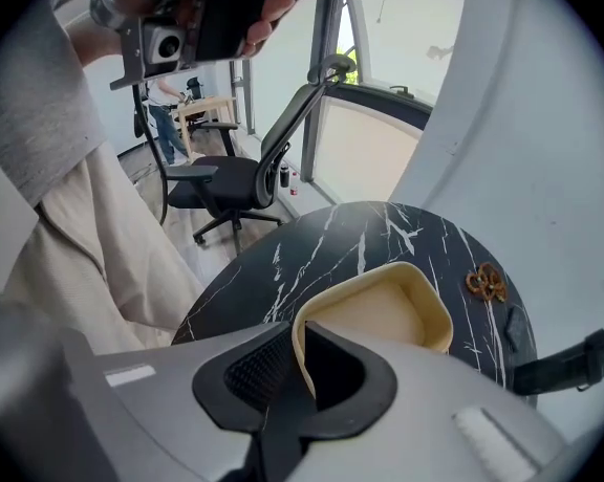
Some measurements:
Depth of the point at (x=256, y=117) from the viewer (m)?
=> about 1.922 m
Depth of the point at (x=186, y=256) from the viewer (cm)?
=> about 97.8 cm
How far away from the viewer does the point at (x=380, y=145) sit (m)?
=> about 0.760 m
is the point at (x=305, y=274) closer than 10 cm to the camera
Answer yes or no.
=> no
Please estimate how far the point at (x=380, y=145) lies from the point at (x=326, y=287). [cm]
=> about 91.3 cm
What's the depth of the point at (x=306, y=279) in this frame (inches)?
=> about 8.4 in
